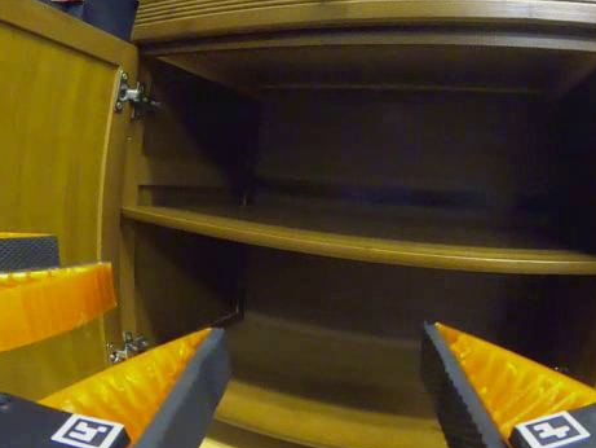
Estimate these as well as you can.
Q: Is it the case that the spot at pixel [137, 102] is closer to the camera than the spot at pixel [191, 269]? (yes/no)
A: yes
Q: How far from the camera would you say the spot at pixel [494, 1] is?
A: about 287 mm
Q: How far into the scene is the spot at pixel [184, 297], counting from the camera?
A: about 666 mm
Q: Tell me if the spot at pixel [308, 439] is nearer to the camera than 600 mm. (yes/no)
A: yes
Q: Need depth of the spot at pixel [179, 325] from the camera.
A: about 661 mm
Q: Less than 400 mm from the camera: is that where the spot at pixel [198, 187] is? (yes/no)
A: no
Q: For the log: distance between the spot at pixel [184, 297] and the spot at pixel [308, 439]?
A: about 334 mm
